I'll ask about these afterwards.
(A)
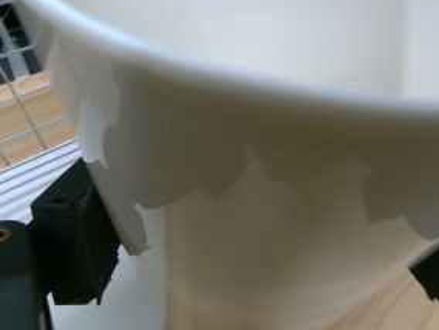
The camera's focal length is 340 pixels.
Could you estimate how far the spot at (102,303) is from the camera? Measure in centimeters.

16.1 centimeters

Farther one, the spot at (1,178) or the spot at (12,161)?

the spot at (12,161)

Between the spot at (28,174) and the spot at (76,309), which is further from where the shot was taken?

the spot at (28,174)

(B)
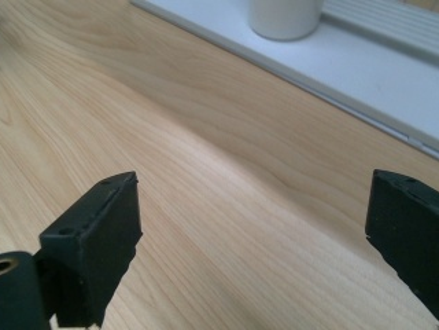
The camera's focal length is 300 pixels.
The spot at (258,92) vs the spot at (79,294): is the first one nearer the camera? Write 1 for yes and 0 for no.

0

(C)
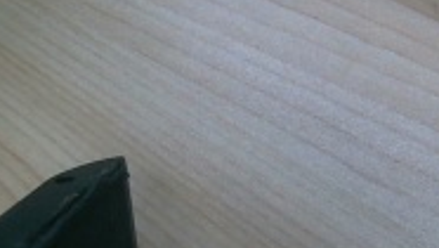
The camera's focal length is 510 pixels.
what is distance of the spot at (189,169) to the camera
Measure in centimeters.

11.1 centimeters

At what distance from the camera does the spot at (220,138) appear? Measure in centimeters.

11.4 centimeters

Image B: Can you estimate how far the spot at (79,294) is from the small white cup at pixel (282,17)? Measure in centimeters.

24.8 centimeters

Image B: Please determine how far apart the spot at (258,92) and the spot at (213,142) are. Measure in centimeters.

6.1 centimeters

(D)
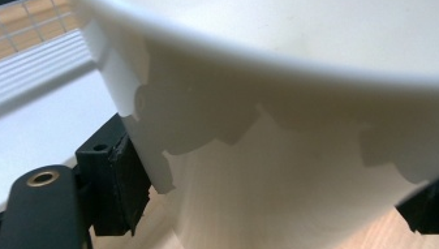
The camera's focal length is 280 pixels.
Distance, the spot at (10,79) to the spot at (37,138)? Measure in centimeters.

8.1 centimeters

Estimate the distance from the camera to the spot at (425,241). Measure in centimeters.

18.6 centimeters

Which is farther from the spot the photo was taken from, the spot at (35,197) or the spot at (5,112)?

the spot at (5,112)

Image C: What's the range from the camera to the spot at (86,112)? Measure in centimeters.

12.3 centimeters

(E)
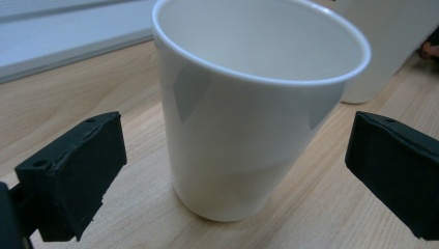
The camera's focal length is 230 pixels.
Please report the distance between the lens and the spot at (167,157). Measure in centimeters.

15.8 centimeters

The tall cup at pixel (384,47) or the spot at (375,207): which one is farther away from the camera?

the tall cup at pixel (384,47)

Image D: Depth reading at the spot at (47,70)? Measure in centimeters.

27.5 centimeters

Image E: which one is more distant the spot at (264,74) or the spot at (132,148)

the spot at (132,148)

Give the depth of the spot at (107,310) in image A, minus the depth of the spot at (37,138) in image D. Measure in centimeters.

-6.6 centimeters

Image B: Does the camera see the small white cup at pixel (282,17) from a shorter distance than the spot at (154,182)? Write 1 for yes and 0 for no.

0

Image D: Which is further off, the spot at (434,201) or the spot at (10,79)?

the spot at (10,79)

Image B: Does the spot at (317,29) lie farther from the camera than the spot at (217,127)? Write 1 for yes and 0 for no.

1

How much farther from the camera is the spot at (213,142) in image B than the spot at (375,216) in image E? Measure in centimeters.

7.7 centimeters

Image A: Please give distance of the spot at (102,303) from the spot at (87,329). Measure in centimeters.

1.3 centimeters

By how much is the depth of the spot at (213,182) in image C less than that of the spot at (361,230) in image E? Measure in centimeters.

3.0 centimeters

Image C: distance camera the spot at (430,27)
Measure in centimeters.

11.8 centimeters

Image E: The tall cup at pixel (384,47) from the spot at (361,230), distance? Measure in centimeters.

14.3 centimeters

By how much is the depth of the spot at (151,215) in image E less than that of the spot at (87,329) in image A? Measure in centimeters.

2.4 centimeters

